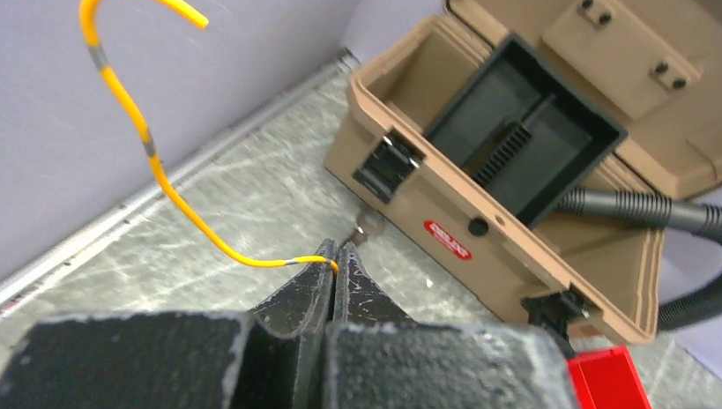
### If you stretched a string from pixel x=24, y=331 straight to pixel x=419, y=151, how long would it be?
42.1 cm

### From the camera, how far is pixel x=220, y=82?
45.0 cm

### Pixel x=197, y=125 vs pixel x=419, y=151: is the first one farther from the camera? Return a boolean.
true

### Can you tell how much farther the camera is from pixel x=601, y=34 than from pixel x=24, y=331?
12.8 cm

### What's the camera depth reading for pixel x=279, y=231?
49.1 cm

